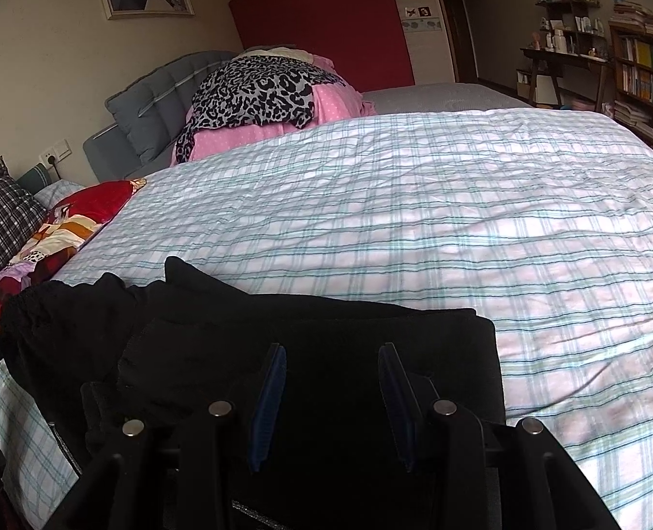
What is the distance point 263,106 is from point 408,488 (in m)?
1.080

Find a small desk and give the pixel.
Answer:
(564, 58)

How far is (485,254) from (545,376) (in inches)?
5.03

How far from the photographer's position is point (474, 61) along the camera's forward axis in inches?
148.14

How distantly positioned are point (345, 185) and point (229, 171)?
30.5cm

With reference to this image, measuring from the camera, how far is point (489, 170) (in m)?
0.357

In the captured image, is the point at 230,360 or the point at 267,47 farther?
the point at 267,47

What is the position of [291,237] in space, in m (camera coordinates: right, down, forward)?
(-0.040, -0.032, 0.344)

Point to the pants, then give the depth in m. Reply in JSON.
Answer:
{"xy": [333, 333], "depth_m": 0.177}

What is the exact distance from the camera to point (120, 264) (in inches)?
16.33

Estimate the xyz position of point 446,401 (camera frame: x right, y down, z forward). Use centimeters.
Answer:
(3.4, 3.8, 7.3)

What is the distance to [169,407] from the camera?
16.7cm

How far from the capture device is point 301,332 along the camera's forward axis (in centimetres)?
18.4

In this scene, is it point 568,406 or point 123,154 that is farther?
point 123,154

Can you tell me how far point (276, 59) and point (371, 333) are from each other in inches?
58.40

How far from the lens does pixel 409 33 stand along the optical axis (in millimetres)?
2551

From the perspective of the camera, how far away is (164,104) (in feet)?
4.203

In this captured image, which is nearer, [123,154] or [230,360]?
[230,360]

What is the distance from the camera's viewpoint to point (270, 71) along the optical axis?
965mm

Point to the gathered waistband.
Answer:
(43, 299)
